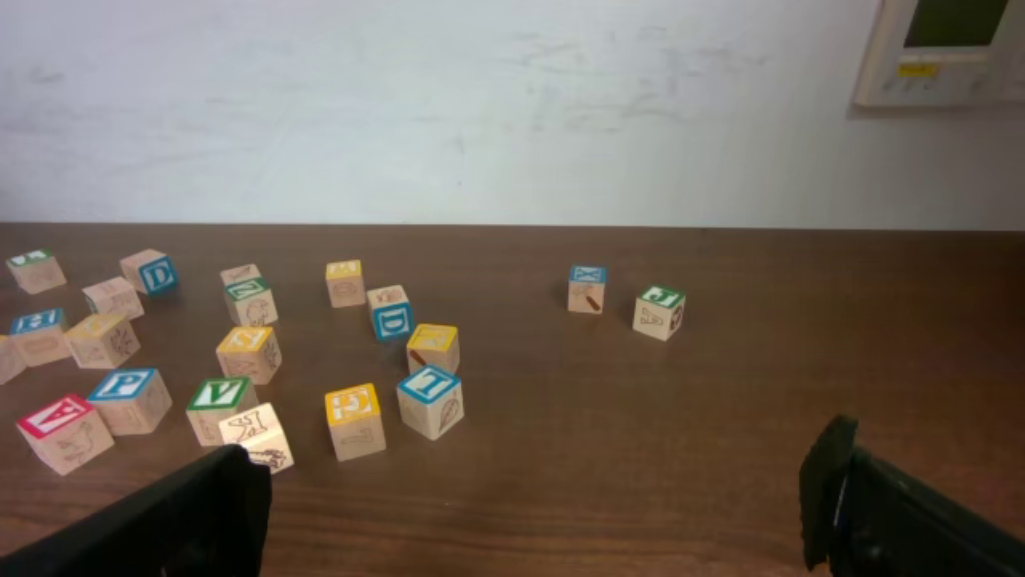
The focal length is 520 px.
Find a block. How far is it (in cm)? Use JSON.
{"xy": [66, 433], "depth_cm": 30.7}
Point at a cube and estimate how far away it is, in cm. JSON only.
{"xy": [130, 399], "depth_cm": 32.6}
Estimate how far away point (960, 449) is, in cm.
32.1
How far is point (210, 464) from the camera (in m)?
0.08
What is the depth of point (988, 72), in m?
0.53
